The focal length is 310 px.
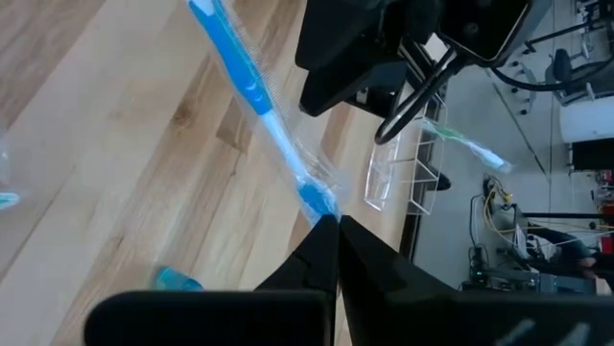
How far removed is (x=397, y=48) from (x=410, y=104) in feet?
0.148

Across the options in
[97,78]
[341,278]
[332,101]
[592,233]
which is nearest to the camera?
[341,278]

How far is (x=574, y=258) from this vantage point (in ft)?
10.152

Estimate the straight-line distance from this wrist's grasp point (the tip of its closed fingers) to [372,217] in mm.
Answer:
380

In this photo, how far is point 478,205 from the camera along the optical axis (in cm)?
306.3

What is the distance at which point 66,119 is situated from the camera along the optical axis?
0.233 metres

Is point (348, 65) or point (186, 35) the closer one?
point (348, 65)

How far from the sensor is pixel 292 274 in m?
0.064

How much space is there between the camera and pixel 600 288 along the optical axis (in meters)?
2.287

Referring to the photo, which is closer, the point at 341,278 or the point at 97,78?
the point at 341,278

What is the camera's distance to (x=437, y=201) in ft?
8.248

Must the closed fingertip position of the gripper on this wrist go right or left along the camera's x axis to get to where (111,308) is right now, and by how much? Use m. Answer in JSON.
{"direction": "left", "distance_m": 0.033}

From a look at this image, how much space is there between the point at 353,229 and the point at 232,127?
261 mm

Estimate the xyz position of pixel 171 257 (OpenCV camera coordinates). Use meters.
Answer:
(-0.122, 0.074, 0.277)

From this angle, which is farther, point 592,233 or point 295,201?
point 592,233

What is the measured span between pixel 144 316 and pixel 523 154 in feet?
16.545

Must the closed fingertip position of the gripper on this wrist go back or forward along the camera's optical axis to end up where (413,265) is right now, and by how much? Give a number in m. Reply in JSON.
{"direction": "back", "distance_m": 0.040}

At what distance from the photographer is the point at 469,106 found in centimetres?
308.8

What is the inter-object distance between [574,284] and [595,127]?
2.771 metres

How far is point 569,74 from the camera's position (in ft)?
11.957

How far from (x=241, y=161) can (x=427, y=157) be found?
0.356 m

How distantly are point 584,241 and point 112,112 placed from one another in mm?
4199

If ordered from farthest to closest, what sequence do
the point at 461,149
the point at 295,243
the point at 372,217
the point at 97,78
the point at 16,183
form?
the point at 461,149 → the point at 372,217 → the point at 295,243 → the point at 97,78 → the point at 16,183

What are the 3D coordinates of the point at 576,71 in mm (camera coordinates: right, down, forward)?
(3277, -1251, 3776)

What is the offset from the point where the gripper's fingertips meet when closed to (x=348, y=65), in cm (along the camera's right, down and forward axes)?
(1.3, -8.1, 7.2)

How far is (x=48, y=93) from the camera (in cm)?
22.8

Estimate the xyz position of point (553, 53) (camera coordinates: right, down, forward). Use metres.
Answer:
(3.317, -1.631, 4.178)
